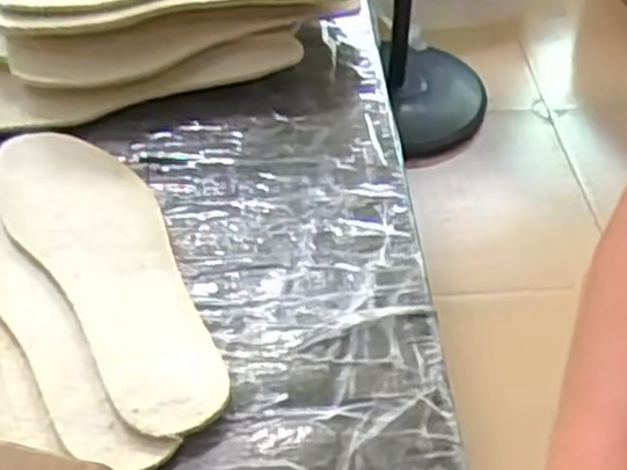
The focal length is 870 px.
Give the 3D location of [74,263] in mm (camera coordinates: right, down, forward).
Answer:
(-146, 17, 532)

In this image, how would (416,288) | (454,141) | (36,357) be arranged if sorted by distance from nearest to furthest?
(36,357)
(416,288)
(454,141)

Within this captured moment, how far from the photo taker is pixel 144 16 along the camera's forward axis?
2.065 feet

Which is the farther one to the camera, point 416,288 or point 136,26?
point 136,26

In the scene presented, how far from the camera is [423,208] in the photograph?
68.61 inches

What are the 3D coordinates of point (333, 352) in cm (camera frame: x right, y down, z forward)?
(1.1, 6.8, 50.4)

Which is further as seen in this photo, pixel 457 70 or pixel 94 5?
pixel 457 70

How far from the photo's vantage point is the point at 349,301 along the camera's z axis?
527mm

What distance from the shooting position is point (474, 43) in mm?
2205

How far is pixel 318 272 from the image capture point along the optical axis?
0.548m

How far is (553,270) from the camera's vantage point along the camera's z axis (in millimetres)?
1620

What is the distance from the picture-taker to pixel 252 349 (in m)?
0.508

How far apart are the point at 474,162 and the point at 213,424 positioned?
56.51 inches

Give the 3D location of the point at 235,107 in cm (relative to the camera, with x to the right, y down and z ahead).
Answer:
(-5.9, -9.7, 65.9)

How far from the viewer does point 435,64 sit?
81.68 inches

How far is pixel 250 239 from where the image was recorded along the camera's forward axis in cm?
56.9

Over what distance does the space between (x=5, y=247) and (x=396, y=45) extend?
164.0 cm

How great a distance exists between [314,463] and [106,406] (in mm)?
115

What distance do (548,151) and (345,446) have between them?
4.981ft

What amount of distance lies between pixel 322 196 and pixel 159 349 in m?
0.166

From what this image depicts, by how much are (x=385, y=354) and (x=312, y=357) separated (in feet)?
0.137

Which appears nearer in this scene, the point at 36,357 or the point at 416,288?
the point at 36,357

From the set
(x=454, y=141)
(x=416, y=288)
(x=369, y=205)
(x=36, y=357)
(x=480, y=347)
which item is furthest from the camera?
(x=454, y=141)
